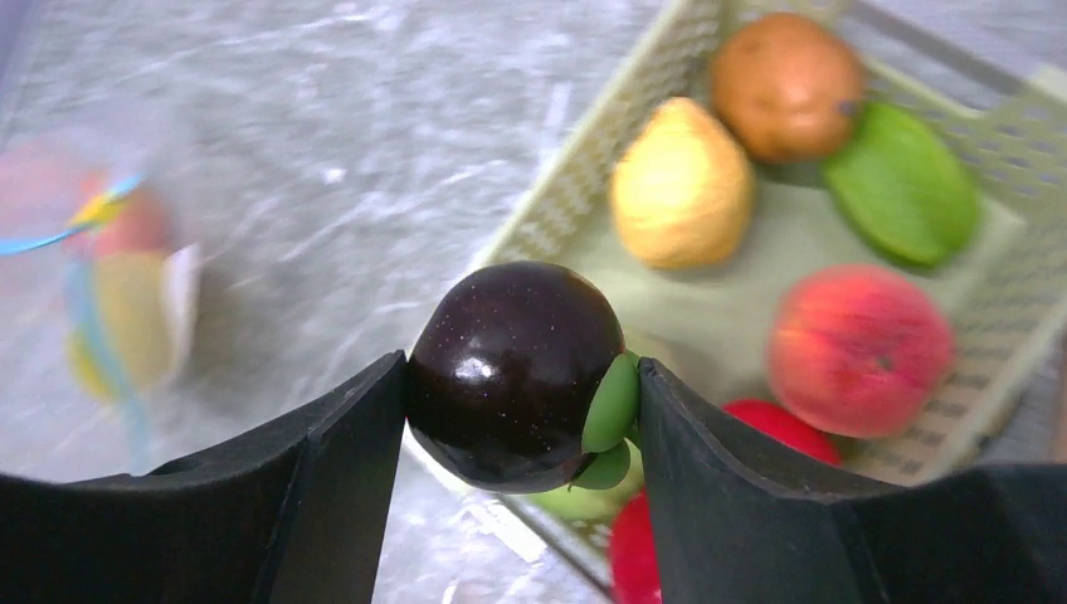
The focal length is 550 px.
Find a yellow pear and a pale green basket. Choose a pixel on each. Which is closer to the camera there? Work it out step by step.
Yellow pear: at (683, 179), depth: about 25.5 cm
Pale green basket: at (701, 311), depth: about 31.6 cm
Depths: 25.5 < 31.6
Closer to the camera: yellow pear
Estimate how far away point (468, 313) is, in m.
0.135
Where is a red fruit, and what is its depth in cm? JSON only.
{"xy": [632, 548], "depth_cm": 21.6}
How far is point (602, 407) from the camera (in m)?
0.133
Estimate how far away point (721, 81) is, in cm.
27.5
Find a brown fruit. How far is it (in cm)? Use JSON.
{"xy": [787, 68], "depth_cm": 24.7}
